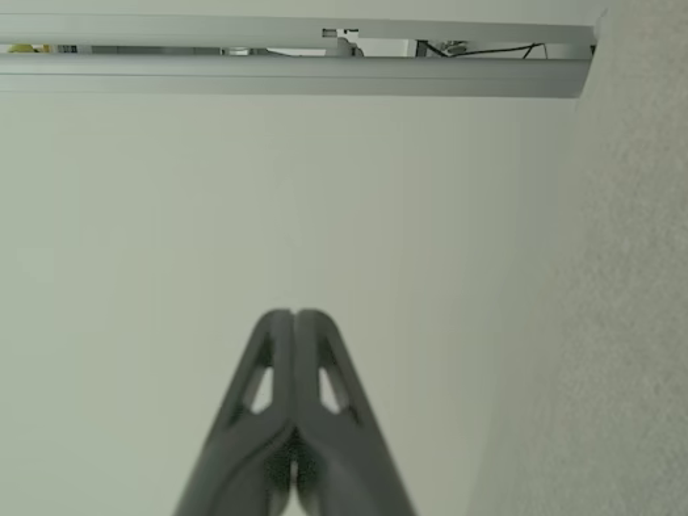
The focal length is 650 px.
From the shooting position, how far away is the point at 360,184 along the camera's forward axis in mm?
728

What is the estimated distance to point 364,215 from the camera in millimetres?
749

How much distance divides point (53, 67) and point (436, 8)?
388mm

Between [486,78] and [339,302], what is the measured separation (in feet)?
1.035

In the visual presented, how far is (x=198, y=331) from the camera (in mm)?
843

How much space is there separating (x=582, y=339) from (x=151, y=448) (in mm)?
799

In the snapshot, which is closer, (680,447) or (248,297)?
(680,447)

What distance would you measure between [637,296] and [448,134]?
44.8cm

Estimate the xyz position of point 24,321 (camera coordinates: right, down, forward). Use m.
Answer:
(-0.426, 0.083, 0.828)

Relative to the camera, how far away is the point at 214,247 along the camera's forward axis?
771mm

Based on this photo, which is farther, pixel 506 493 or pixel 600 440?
pixel 506 493

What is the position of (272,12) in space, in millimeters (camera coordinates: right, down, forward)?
(-69, -237, 630)

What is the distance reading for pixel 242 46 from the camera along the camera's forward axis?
652 millimetres

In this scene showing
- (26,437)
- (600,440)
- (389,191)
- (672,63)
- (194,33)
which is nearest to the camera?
(672,63)

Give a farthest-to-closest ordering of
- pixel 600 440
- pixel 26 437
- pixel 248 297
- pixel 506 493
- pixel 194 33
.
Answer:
pixel 26 437
pixel 248 297
pixel 194 33
pixel 506 493
pixel 600 440

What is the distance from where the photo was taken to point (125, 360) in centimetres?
86.7

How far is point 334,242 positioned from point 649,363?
528mm

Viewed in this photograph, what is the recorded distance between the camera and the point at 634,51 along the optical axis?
0.302 meters

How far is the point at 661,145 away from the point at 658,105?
0.018m

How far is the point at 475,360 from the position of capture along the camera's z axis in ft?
2.866

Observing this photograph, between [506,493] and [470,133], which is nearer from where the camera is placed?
[506,493]

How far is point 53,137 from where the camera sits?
0.690 meters

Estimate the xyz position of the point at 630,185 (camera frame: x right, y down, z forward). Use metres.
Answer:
(0.125, -0.031, 0.289)
